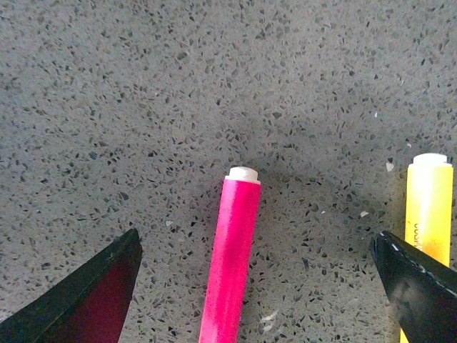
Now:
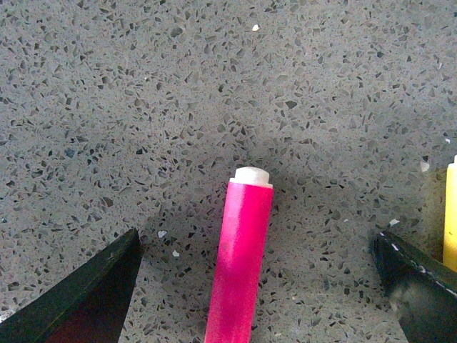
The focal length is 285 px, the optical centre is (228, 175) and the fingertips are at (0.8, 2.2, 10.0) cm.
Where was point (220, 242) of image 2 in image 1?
[217, 230]
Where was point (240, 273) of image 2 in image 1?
[232, 258]
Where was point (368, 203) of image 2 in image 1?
[341, 197]
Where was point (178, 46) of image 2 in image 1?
[183, 67]
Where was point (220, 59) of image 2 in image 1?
[218, 78]
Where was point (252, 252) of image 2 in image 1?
[243, 239]
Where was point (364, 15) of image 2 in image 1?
[338, 41]
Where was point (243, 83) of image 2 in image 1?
[237, 97]
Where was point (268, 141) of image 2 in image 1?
[258, 146]
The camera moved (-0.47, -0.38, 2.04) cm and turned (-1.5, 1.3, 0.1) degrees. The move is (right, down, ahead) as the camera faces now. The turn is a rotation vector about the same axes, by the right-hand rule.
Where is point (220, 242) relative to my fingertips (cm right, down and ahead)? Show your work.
Match in image 1: (217, 230)
Lens distortion: small
Corrected for the turn = (217, 230) rotated by (1.5, -1.3, -0.1) degrees = (211, 222)
Parallax in y = 222 - 242 = -20 px
Pixels from centre = 222 - 175 = 47 px
Depth = (focal length · move down - pixels from centre · move ahead) / parallax = (285 · (-0.38) - 47 · 2.04) / (-20) = (-108.3 - 95.88) / (-20) = -204.18 / (-20) = 10.2 cm
Right of the camera = (x - centre x) · depth / focal length = (220 - 228) · 10.2 / 285 = -0.3 cm
Down from the camera = (y - centre y) · depth / focal length = (242 - 175) · 10.2 / 285 = 2.4 cm
From the fingertips = (right, down, depth) - fingertips = (-0.3, 2.4, 10.2) - (0.8, 2.2, 10.0) = (-1.1, 0.2, 0.2) cm
Would the fingertips close on that exact spot? yes
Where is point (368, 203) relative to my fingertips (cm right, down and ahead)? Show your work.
Match in image 1: (341, 197)
Lens distortion: small
Corrected for the turn = (341, 197) rotated by (1.5, -1.3, -0.1) degrees = (333, 189)
Parallax in x = 333 - 368 = -35 px
Pixels from centre = 333 - 228 = 105 px
Depth = (focal length · move right - pixels from centre · move ahead) / parallax = (285 · (-0.47) - 105 · 2.04) / (-35) = (-133.95 - 214.2) / (-35) = -348.15 / (-35) = 9.9 cm
Right of the camera = (x - centre x) · depth / focal length = (368 - 228) · 9.9 / 285 = 4.9 cm
Down from the camera = (y - centre y) · depth / focal length = (203 - 175) · 9.9 / 285 = 1.0 cm
From the fingertips = (right, down, depth) - fingertips = (4.9, 1.0, 9.9) - (0.8, 2.2, 10.0) = (4.1, -1.2, -0.1) cm
Would the fingertips close on that exact spot? maybe
